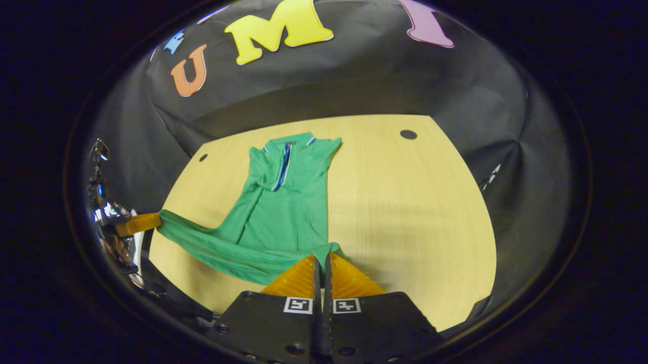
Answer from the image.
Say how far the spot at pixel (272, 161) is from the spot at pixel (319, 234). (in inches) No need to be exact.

11 in.

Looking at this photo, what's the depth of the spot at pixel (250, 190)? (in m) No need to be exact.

0.37 m.

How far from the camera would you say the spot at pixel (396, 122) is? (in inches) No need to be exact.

19 in.

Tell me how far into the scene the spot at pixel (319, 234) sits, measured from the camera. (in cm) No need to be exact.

29 cm.

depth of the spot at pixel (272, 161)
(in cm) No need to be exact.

43 cm.

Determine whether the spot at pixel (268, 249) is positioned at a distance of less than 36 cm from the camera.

Yes.

